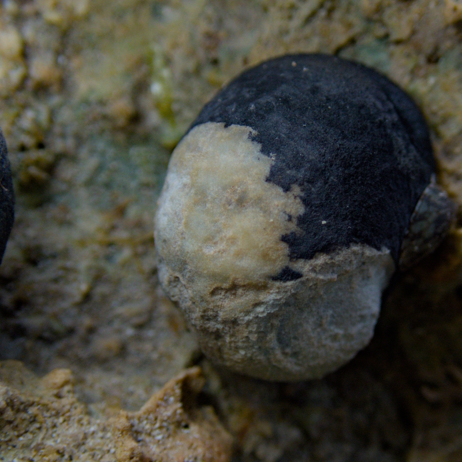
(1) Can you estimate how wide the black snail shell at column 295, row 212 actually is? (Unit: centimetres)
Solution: 1.5 centimetres.
